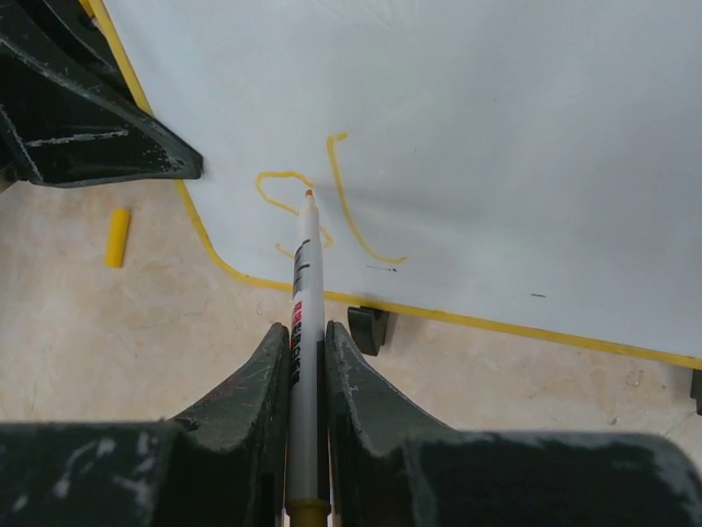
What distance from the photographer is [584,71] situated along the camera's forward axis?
0.460ft

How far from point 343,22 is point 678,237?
0.437ft

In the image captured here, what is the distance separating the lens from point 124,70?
195 mm

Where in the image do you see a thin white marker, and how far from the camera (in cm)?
[305, 275], 15.8 cm

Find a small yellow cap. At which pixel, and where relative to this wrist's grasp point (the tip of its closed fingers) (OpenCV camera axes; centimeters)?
(116, 237), offset (-15.3, -4.0, 17.7)

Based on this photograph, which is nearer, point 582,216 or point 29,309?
point 582,216

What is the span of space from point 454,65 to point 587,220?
2.89 inches

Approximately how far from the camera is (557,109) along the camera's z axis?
15.0cm

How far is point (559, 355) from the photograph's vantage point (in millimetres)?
242

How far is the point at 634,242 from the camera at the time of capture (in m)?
0.173

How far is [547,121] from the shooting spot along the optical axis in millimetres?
154

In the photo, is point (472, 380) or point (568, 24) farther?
point (472, 380)

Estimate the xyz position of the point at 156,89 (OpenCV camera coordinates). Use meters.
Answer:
(-0.083, -0.074, 0.197)

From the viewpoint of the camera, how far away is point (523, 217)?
0.181 meters

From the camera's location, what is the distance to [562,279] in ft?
0.640

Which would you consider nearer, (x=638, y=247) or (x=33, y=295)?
(x=638, y=247)

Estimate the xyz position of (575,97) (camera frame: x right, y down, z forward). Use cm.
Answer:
(6.7, -5.0, 14.6)

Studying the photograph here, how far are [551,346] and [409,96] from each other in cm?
15.1

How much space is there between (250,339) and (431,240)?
0.141 m
